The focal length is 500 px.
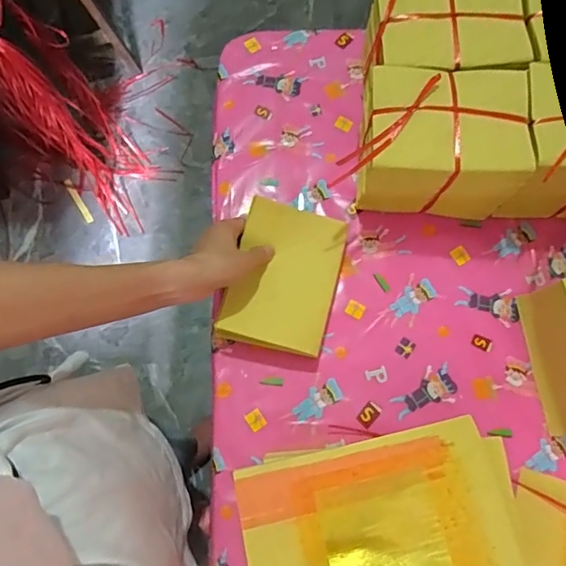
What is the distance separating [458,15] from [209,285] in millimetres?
400

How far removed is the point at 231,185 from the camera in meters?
0.646

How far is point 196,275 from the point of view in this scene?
18.49 inches

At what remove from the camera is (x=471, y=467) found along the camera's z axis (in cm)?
46.4

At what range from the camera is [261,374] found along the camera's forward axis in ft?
1.882

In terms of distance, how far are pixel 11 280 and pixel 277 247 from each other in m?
0.281

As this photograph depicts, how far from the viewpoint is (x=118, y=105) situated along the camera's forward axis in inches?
58.16

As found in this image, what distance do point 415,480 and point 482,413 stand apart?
15.2cm

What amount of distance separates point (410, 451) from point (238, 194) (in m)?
0.368

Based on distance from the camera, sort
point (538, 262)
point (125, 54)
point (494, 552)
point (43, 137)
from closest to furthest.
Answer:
point (494, 552) < point (538, 262) < point (43, 137) < point (125, 54)

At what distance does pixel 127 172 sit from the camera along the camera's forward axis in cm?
143.2

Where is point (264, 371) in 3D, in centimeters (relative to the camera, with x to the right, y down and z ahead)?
(-2.1, 10.1, 57.4)

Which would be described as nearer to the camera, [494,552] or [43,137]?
[494,552]

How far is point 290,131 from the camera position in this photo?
649 mm

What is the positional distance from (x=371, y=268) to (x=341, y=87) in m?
0.255

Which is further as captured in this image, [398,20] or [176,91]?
[176,91]

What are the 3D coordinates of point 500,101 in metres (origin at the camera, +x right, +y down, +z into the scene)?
(0.227, -0.190, 0.525)

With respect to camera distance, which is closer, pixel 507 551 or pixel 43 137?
pixel 507 551

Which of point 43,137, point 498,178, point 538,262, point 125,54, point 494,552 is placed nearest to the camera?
point 494,552

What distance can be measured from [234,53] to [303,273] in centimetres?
33.8

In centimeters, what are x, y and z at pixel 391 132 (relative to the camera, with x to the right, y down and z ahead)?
(11.0, -15.2, 51.1)

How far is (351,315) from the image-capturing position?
59.2cm

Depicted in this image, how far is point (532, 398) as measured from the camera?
566mm
